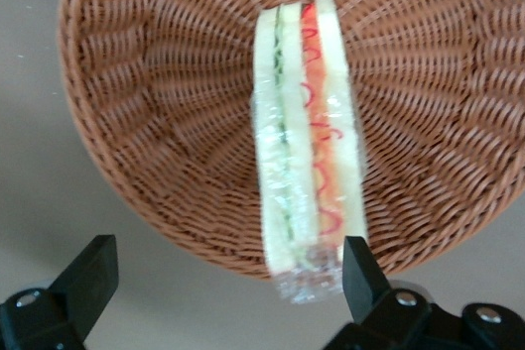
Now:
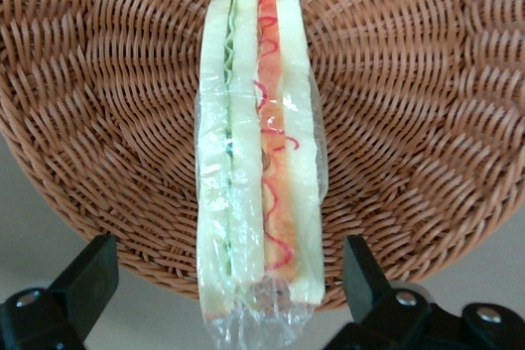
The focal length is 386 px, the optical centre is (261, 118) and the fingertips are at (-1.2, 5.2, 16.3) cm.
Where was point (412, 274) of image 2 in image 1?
[433, 249]
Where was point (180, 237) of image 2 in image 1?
[226, 221]
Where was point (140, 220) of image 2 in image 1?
[192, 206]
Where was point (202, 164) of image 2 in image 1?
[264, 151]
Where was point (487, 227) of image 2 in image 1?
[499, 206]
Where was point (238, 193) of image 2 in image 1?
[295, 174]
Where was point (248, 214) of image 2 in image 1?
[305, 190]
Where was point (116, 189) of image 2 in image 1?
[171, 179]
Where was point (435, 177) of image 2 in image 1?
[451, 165]
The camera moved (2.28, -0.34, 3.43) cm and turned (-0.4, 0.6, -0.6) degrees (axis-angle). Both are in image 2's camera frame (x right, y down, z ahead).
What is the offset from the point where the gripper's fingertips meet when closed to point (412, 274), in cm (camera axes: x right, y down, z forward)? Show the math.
In image 1: (433, 249)
Lens distortion: small
Without the rotation = (433, 249) rotated by (0.4, -0.6, 0.6) degrees = (426, 247)
Parallax in y = 247 − 274 = -27 px
Pixels from centre = 247 − 118 = 129 px
Depth = (focal length × move down − pixels from centre × move ahead) ÷ parallax = (386 × (-0.34) − 129 × 3.43) ÷ (-27) = (-131.24 − 442.47) ÷ (-27) = -573.71 ÷ (-27) = 21.2 cm
Right of the camera = (x − centre x) × depth ÷ focal length = (412 − 261) × 21.2 ÷ 386 = 8.3 cm
Down from the camera = (y − centre y) × depth ÷ focal length = (274 − 118) × 21.2 ÷ 386 = 8.6 cm
Offset = (right, down, depth) − fingertips = (8.3, 8.6, 21.2) − (-1.2, 5.2, 16.3) = (9.5, 3.4, 4.9) cm
If I closed now, would that point be between the fingertips? no
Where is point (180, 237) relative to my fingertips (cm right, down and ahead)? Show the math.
In image 1: (226, 221)
Lens distortion: small
Without the rotation = (226, 221) rotated by (0.4, -0.6, 0.6) degrees = (221, 218)
Parallax in x = 221 − 180 = 41 px
Pixels from centre = 221 − 261 = -40 px
Depth = (focal length × move right − pixels from centre × move ahead) ÷ parallax = (386 × 2.28 − (-40) × 3.43) ÷ 41 = (880.08 − (-137.2)) ÷ 41 = 1017.28 ÷ 41 = 24.8 cm
Right of the camera = (x − centre x) × depth ÷ focal length = (180 − 261) × 24.8 ÷ 386 = -5.2 cm
Down from the camera = (y − centre y) × depth ÷ focal length = (237 − 118) × 24.8 ÷ 386 = 7.6 cm
Offset = (right, down, depth) − fingertips = (-5.2, 7.6, 24.8) − (-1.2, 5.2, 16.3) = (-4.0, 2.4, 8.5) cm
If I closed now, would that point be between the fingertips? no
